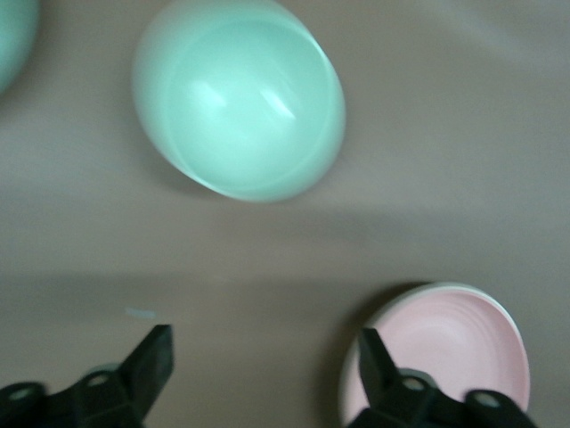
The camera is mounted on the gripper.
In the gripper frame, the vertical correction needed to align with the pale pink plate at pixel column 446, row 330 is 6.4 cm down.
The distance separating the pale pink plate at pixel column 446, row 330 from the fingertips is 24.6 cm.
